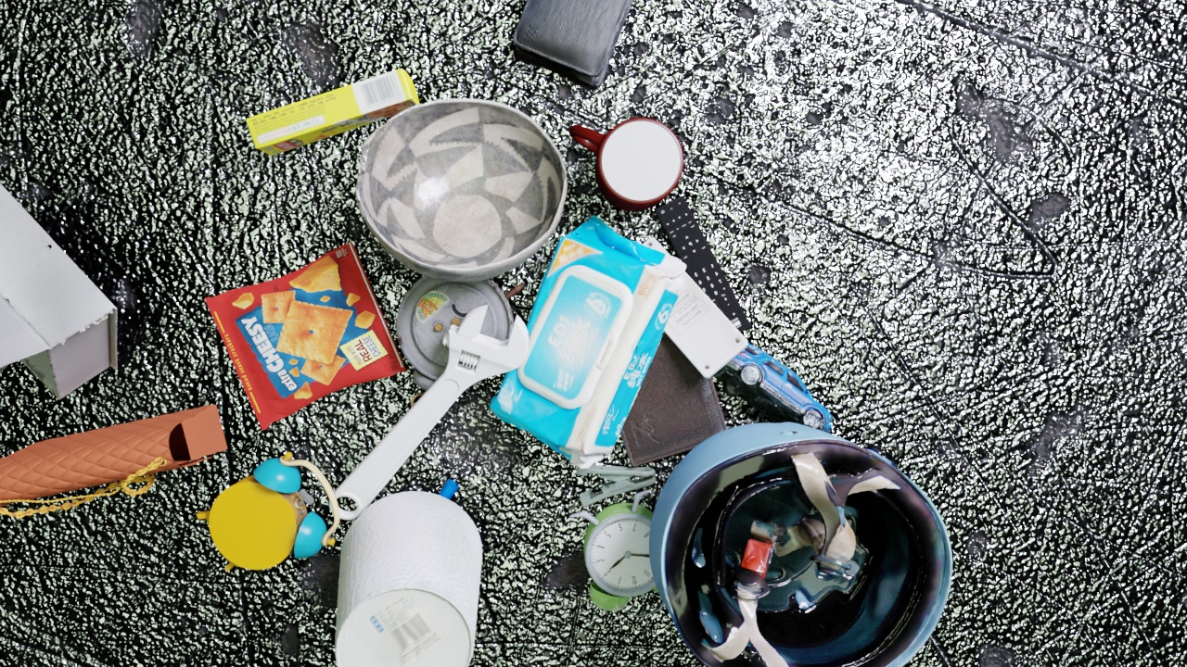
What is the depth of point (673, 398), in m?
0.784
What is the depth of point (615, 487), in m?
0.797
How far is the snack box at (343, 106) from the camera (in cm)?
76.6
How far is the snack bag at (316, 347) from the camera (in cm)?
78.2
